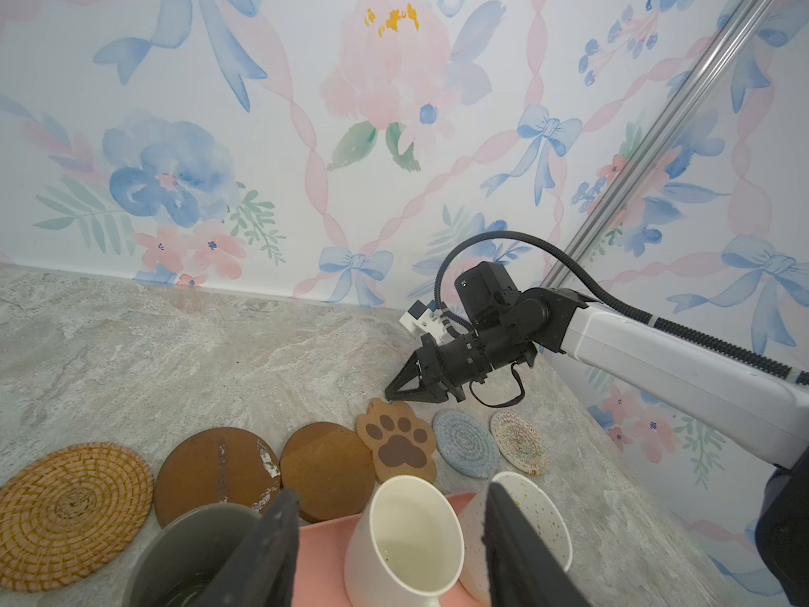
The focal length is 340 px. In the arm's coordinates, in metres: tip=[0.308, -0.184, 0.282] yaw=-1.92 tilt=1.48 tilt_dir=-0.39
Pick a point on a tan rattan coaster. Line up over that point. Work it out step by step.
Tan rattan coaster: pixel (64, 516)
Spot straight below the gripper: below the picture
Offset right in the picture: about -0.166 m
Offset up in the picture: about 0.102 m
Picture right, in the arm's axes = (cos(yaw), sin(yaw)) = (cos(-1.92), sin(-1.92)) = (-0.342, -0.940)
Picture up, in the arm's axes = (-sin(yaw), cos(yaw)) = (0.940, -0.342)
Move = offset right * picture right + offset up * picture up = -0.166 * (-0.342, -0.940) + 0.102 * (0.940, -0.342) = (0.153, 0.121) m
Target = tip + move = (0.308, -0.184) + (0.153, 0.121) = (0.461, -0.063) m
Distance to move = sqrt(0.153^2 + 0.121^2) = 0.195 m
Already lined up (within 0.02 m)? 0.195 >= 0.02, so no
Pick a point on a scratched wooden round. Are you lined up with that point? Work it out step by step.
Scratched wooden round: pixel (221, 467)
Spot straight below the gripper: below the picture
Offset right in the picture: about -0.067 m
Offset up in the picture: about 0.160 m
Picture right, in the arm's axes = (cos(yaw), sin(yaw)) = (cos(-1.92), sin(-1.92)) = (-0.342, -0.940)
Picture up, in the arm's axes = (-sin(yaw), cos(yaw)) = (0.940, -0.342)
Move = offset right * picture right + offset up * picture up = -0.067 * (-0.342, -0.940) + 0.160 * (0.940, -0.342) = (0.173, 0.008) m
Target = tip + move = (0.308, -0.184) + (0.173, 0.008) = (0.481, -0.176) m
Distance to move = sqrt(0.173^2 + 0.008^2) = 0.173 m
Lined up (within 0.02 m)? 0.173 >= 0.02, so no
